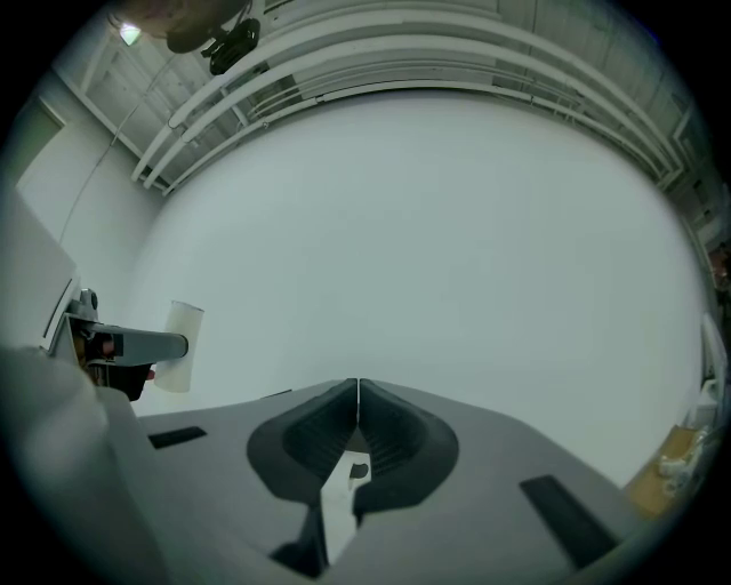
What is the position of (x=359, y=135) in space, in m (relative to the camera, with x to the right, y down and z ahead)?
(-0.021, -0.605, 0.520)

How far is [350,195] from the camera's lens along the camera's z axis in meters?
0.401

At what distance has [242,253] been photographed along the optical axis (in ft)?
1.369

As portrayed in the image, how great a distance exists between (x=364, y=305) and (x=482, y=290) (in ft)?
0.698

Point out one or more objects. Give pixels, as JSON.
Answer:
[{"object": "tube", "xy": [181, 374]}]

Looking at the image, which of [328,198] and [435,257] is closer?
[435,257]

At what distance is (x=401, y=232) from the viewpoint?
33.8 centimetres

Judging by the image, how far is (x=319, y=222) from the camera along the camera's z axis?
0.390 metres

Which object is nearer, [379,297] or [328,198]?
[379,297]

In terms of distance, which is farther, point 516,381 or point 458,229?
point 458,229

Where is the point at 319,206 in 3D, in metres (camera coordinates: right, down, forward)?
(-0.118, -0.227, 0.410)

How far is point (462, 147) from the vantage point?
0.406 meters

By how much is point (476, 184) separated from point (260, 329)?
2.014 feet

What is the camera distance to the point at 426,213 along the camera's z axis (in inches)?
13.48

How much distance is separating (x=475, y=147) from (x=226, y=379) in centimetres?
95.5

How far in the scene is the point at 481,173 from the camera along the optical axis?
357 millimetres

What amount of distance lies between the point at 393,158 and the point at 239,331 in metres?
0.620

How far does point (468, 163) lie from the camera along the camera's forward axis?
0.376 m
